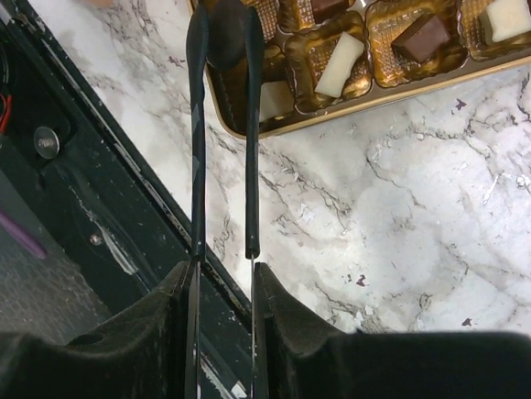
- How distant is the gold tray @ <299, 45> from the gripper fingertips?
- 14.5 cm.
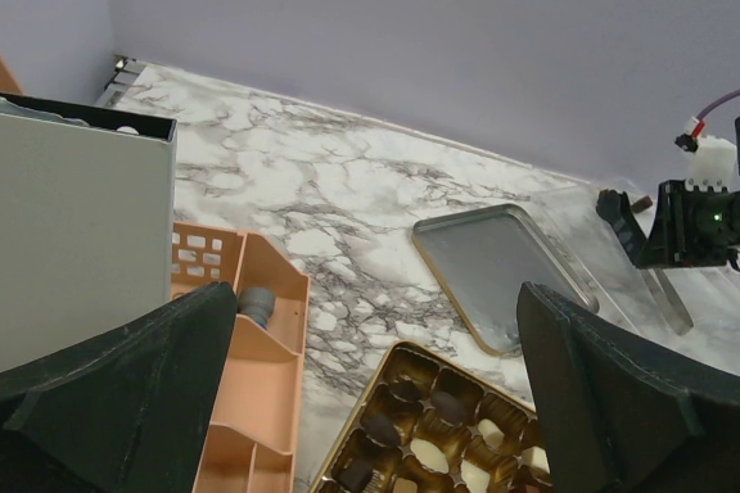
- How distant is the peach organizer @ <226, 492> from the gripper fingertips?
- 28.5 cm.
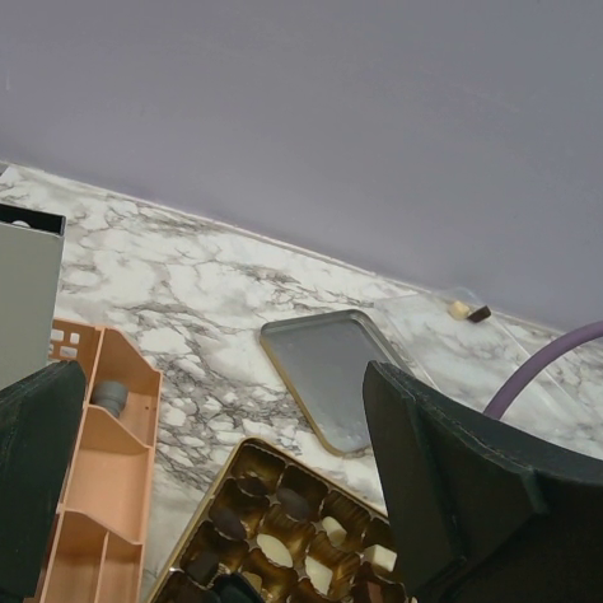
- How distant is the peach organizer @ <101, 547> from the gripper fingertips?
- 26.6 cm.
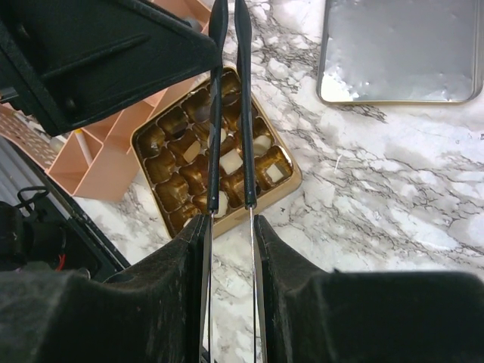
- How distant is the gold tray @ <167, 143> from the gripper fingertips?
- 28.1 cm.
